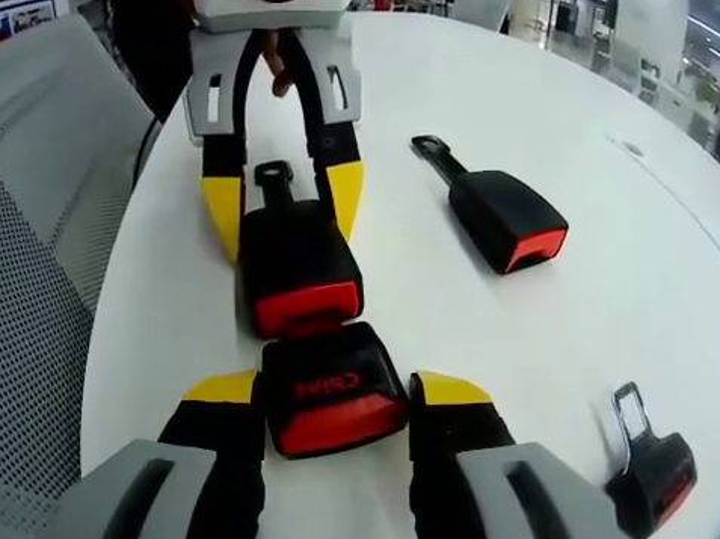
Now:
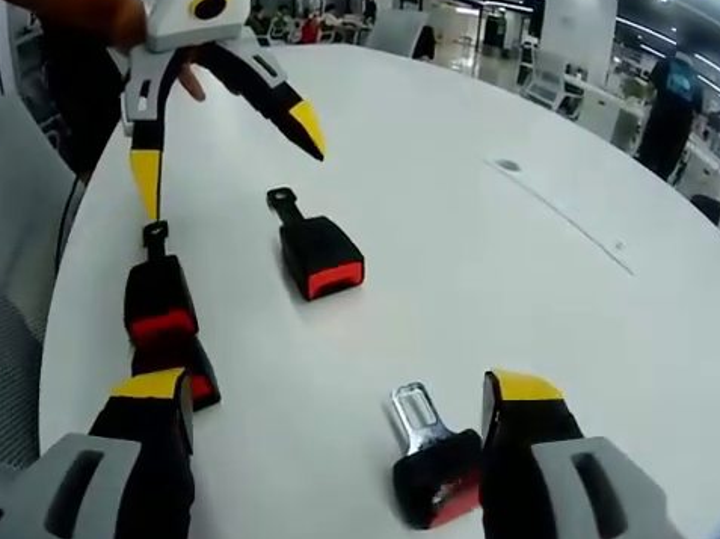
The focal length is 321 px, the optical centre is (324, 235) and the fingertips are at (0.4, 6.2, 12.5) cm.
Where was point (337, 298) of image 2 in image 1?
[530, 273]
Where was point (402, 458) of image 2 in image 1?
[623, 471]
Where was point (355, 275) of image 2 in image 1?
[552, 246]
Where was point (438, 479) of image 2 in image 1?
[653, 493]
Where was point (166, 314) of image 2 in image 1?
[311, 288]
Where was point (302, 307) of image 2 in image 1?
[494, 282]
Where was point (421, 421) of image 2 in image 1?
[635, 428]
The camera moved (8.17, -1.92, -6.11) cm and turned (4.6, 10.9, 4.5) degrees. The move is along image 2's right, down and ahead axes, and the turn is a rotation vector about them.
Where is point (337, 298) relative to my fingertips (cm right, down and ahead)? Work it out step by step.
In image 1: (530, 273)
Lens distortion: too large to triangulate
Depth ≈ 24.0 cm
Right of the camera = (x - centre x) * depth / focal length = (337 - 324) * 24.0 / 321 = 1.0 cm
Down from the camera = (y - centre y) * depth / focal length = (298 - 235) * 24.0 / 321 = 4.7 cm
From the fingertips = (right, down, depth) - fingertips = (1.0, 4.7, 24.0) - (0.4, 6.2, 12.5) = (0.6, -1.5, 11.5) cm
Would the fingertips close on that exact spot? no
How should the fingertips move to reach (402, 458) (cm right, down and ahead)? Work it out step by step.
In image 1: (623, 471)
Lens distortion: too large to triangulate
Depth ≈ 13.2 cm
Right of the camera ≈ 4.0 cm
Down from the camera ≈ 11.5 cm
From the fingertips = (right, down, depth) - fingertips = (4.0, 11.5, 13.2) - (0.4, 6.2, 12.5) = (3.6, 5.3, 0.7) cm
Would the fingertips close on that exact spot? no
